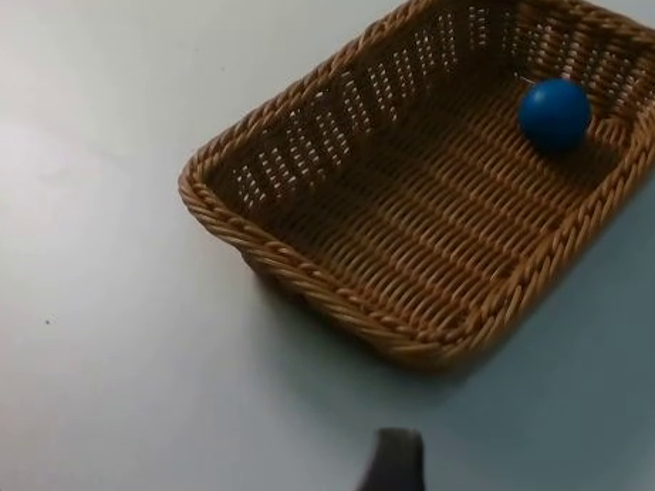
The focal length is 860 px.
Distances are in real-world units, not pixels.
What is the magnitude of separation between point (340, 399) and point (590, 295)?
0.16 metres

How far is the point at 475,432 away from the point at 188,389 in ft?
0.49

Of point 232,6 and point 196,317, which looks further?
point 232,6

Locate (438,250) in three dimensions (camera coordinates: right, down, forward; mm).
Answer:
(65, 3, 506)

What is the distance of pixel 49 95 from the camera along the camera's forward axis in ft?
2.02

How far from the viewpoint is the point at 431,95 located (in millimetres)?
603

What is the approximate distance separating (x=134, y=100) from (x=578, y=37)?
0.30 meters

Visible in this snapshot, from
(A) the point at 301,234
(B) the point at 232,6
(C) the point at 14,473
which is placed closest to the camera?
(C) the point at 14,473

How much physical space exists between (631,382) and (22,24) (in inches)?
19.97

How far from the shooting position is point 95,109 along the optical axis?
60.5 centimetres

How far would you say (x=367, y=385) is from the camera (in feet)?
1.48

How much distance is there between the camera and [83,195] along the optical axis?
1.802 ft

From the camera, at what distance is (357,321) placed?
15.86 inches

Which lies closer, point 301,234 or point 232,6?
point 301,234

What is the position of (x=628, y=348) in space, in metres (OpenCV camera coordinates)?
(0.163, 0.056, 0.463)

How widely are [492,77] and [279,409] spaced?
0.995 feet

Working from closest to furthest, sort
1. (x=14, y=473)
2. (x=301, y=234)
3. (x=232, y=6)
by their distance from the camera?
(x=14, y=473) → (x=301, y=234) → (x=232, y=6)

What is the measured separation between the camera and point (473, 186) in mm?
542

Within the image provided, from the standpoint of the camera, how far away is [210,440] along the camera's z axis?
43.2 cm

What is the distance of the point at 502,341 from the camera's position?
0.47 meters

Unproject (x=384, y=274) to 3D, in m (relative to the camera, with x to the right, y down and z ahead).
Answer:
(0.033, 0.017, 0.497)

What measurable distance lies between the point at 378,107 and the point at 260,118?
0.324 ft

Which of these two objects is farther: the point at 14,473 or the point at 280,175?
the point at 280,175
